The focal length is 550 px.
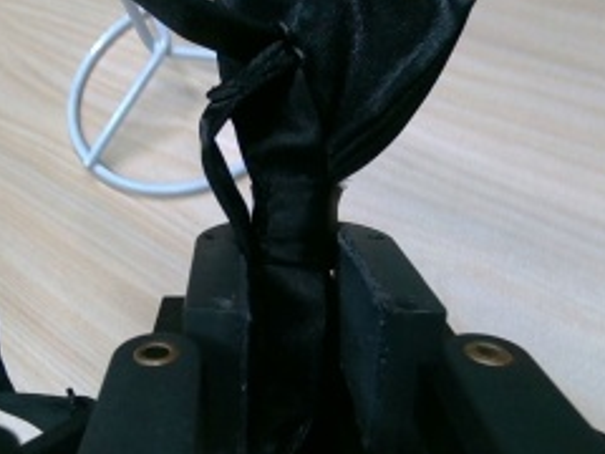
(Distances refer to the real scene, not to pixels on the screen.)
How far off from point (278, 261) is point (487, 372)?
0.124 ft

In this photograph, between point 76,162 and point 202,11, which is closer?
point 202,11

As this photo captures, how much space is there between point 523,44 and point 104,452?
275mm

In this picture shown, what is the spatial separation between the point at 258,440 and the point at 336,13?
0.230ft

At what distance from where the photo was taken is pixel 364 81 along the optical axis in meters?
0.092

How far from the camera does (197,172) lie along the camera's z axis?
264 millimetres

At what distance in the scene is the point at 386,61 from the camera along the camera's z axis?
9.1 cm

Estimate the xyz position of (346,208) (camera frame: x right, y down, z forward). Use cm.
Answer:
(1.9, -0.8, 24.7)

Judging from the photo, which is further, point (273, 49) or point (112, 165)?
point (112, 165)

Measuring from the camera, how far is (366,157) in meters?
0.095

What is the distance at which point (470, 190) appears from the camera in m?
0.243

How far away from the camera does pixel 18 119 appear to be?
299mm

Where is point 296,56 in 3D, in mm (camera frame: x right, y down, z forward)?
(-1, -28, 90)

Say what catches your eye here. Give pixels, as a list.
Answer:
- black bow tie (339, 46)

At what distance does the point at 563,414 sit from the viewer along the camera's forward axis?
6.2cm

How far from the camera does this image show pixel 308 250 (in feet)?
0.306

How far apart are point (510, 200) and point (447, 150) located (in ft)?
0.115
